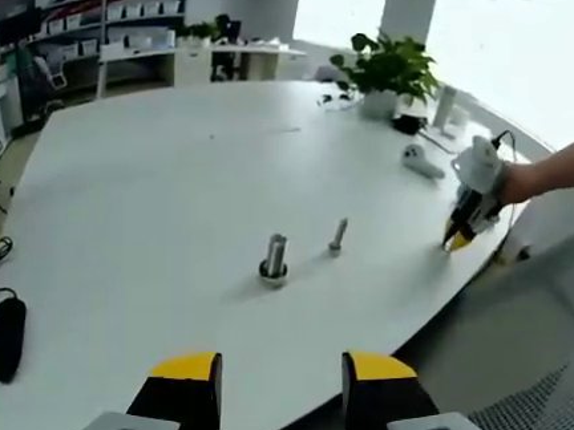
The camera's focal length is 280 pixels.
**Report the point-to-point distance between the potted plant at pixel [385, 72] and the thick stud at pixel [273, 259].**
They're about 0.951m apart.

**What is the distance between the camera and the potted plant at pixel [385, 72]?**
Its depth is about 0.943m.

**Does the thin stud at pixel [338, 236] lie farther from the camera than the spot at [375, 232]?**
No.

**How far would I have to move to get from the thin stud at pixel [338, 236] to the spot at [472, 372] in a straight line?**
I'd say 0.275m.

